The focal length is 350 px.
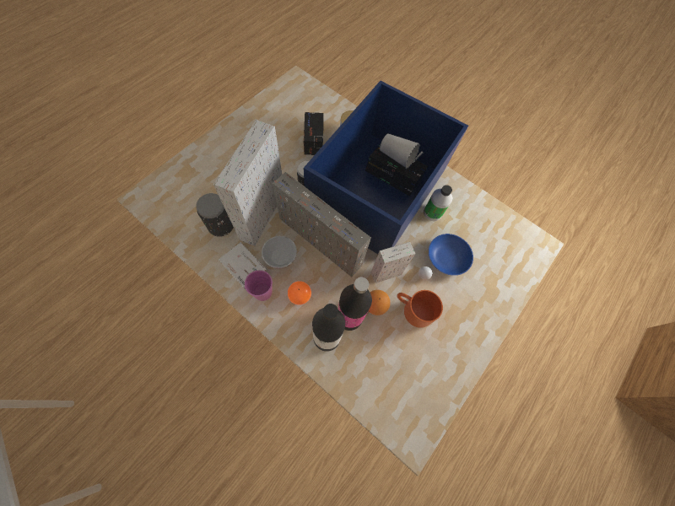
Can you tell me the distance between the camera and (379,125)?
1.200m

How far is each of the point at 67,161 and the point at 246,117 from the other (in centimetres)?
151.6

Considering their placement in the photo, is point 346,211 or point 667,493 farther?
point 667,493

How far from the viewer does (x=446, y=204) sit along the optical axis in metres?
1.044

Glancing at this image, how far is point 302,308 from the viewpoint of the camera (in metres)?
0.997

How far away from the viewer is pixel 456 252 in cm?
108.8

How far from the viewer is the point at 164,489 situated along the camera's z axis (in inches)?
57.76

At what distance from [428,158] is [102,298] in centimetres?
169.9

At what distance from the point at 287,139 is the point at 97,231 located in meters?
1.354

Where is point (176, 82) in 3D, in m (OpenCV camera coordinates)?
(-1.092, -1.161, 2.373)

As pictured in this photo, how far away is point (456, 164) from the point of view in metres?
2.224

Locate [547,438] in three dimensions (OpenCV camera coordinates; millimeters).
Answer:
(974, 860, 1622)

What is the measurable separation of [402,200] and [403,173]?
0.309 feet

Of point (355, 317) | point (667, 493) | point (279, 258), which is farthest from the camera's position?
point (667, 493)

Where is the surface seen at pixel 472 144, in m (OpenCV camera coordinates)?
(0.883, -0.712, 2.294)

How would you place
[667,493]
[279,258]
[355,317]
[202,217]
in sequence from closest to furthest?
[355,317]
[202,217]
[279,258]
[667,493]

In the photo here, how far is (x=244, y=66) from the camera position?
2467mm

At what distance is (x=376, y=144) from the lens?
1.241 m

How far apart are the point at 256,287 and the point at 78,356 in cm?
124.9

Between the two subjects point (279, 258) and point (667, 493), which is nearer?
point (279, 258)

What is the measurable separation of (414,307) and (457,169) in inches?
58.34

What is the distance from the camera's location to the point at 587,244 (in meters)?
2.043
